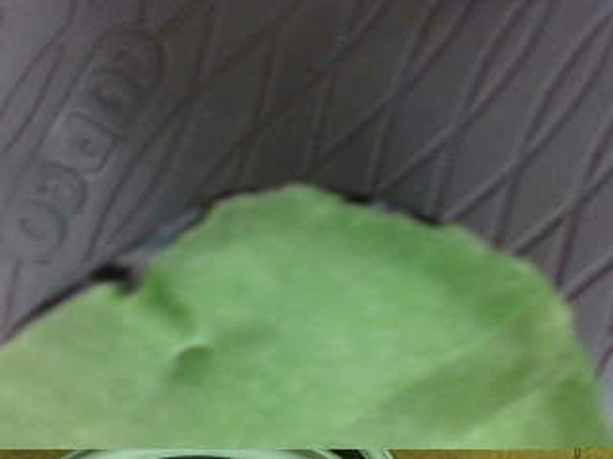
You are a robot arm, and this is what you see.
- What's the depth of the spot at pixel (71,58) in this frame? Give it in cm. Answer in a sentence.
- The camera sees the spot at pixel (71,58) at a depth of 8.6 centimetres.
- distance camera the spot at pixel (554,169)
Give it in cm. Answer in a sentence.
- From the lens, the spot at pixel (554,169) is about 8.5 centimetres away.
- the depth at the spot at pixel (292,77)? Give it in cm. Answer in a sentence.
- The camera is separated from the spot at pixel (292,77) by 8.5 centimetres.
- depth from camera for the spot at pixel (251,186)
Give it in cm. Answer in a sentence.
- Relative to the camera, the spot at pixel (251,186) sits at a depth of 8.6 centimetres.
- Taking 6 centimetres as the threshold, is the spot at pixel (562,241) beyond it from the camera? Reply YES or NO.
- YES
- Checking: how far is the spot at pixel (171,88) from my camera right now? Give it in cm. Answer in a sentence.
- The picture puts the spot at pixel (171,88) at a depth of 8.6 centimetres.
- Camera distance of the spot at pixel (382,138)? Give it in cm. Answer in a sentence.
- The spot at pixel (382,138) appears at a camera distance of 8.6 centimetres.
